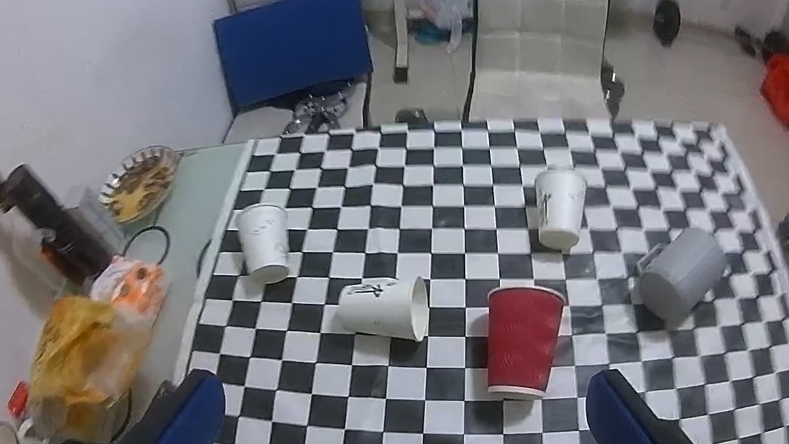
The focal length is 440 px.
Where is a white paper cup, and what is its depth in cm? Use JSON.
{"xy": [381, 305], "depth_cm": 50.5}
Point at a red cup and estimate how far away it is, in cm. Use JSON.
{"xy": [525, 318], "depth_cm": 47.2}
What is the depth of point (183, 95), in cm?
102.0
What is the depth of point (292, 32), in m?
1.212
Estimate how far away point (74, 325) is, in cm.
39.6
